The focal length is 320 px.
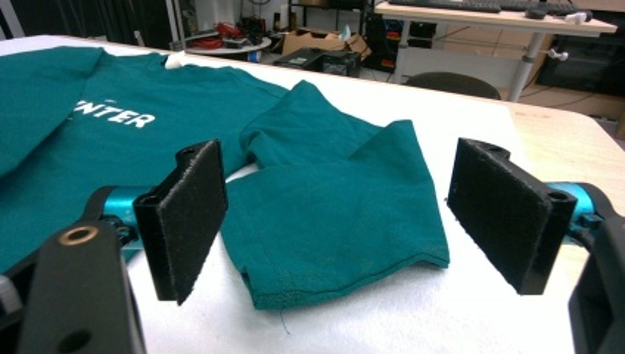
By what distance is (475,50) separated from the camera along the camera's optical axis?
1.689m

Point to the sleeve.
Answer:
(347,221)

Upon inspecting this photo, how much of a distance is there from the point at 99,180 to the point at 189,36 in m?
2.357

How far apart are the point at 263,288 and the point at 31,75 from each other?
15.82 inches

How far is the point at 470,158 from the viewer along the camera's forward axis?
0.331ft

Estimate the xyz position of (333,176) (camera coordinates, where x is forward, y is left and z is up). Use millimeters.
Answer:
(233, -16, 1)

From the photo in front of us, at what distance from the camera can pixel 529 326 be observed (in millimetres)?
142

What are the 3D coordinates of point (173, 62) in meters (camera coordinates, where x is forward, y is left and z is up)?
(0.408, 0.177, 0.147)

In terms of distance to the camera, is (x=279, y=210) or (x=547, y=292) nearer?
(x=547, y=292)

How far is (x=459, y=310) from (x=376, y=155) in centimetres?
12.6

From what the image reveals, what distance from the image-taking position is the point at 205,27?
2.392m

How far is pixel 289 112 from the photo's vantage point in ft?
0.971

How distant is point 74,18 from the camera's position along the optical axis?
1.493 m

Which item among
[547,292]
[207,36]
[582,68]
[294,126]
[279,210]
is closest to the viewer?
[547,292]

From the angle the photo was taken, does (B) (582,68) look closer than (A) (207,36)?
Yes

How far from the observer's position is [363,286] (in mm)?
156

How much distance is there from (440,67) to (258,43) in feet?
4.602

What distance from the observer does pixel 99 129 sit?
274 millimetres
